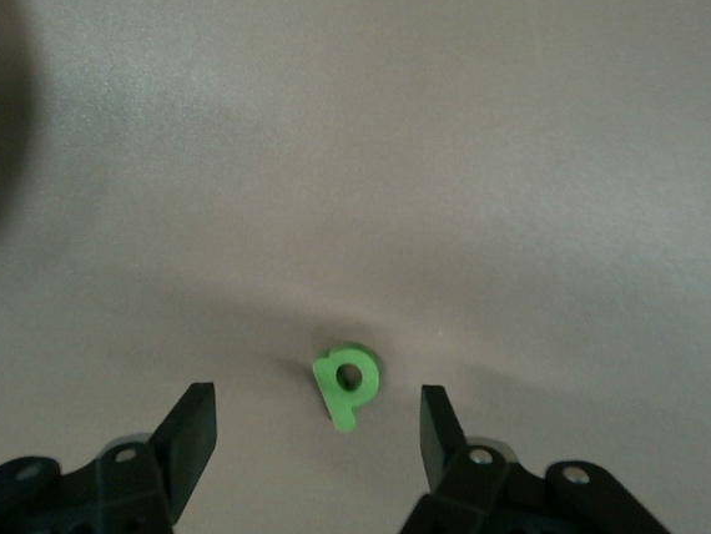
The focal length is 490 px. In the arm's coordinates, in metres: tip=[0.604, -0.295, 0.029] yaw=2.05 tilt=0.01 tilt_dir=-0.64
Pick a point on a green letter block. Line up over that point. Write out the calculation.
Green letter block: at (341, 397)
Spot straight below the gripper: (321, 392)
Error right in the picture ≈ 0.008 m
Error up in the picture ≈ -0.003 m
Picture right, in the arm's axes = (cos(yaw), sin(yaw)) = (cos(2.05), sin(2.05)) = (-0.461, 0.887)
Picture up, in the arm's axes = (-sin(yaw), cos(yaw)) = (-0.887, -0.461)
Move = error right · picture right + error up · picture up = 0.008 · (-0.461, 0.887) + (-0.003) · (-0.887, -0.461) = (-0.001, 0.008) m
New position = tip + move = (0.604, -0.295) + (-0.001, 0.008) = (0.603, -0.287) m
Length of the move = √((-0.001)² + 0.008²) = 0.008 m
Lined up to begin with (within 0.02 m)? 0.008 < 0.02, so yes
